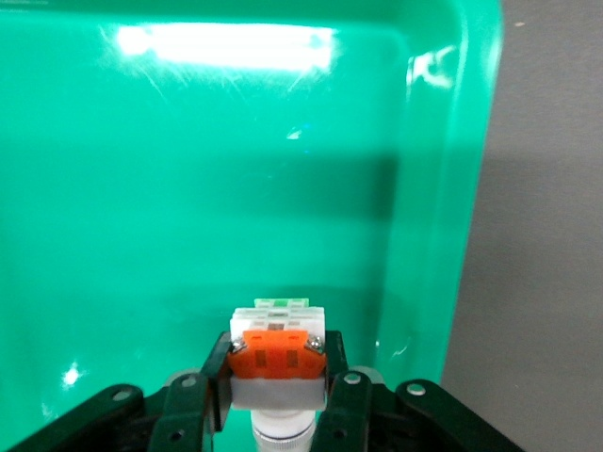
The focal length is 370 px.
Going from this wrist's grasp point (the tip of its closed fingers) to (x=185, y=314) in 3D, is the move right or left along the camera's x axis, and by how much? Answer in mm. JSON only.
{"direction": "left", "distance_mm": 53}

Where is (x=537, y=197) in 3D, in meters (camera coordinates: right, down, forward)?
(0.108, -0.015, 0.167)

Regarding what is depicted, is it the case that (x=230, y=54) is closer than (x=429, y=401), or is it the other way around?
(x=429, y=401)

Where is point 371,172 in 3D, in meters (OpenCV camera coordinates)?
(0.031, -0.026, 0.166)

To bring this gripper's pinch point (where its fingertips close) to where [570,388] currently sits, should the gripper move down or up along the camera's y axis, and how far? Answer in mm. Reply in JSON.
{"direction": "down", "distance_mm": 25}

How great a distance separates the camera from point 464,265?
18.0 cm

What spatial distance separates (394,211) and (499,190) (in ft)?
0.161

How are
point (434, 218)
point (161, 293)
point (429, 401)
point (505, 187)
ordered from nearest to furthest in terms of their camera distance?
point (429, 401), point (434, 218), point (505, 187), point (161, 293)

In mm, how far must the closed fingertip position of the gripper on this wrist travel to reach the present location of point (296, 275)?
44

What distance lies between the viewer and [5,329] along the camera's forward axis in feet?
0.651

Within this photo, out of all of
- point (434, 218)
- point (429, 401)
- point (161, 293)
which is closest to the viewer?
point (429, 401)

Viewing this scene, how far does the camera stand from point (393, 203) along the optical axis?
16.9 cm

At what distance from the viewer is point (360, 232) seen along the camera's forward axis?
175 mm

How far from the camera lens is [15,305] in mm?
194

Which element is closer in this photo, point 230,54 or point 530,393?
point 230,54

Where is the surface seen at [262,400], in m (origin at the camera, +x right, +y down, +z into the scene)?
(-0.016, 0.065, 0.138)

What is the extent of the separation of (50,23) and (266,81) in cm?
9.2

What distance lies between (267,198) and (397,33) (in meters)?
0.088

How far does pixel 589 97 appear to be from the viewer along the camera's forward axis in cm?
15.3

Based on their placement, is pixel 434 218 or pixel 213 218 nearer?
pixel 434 218

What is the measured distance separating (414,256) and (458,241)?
0.020 metres

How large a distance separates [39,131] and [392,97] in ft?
0.523

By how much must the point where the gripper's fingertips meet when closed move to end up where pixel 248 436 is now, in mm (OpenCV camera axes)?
(-23, 62, 53)

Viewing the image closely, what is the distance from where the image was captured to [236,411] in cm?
21.1

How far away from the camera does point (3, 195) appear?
0.175m

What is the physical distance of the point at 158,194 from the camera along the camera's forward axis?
6.80 inches

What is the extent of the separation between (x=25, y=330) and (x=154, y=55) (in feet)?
0.537
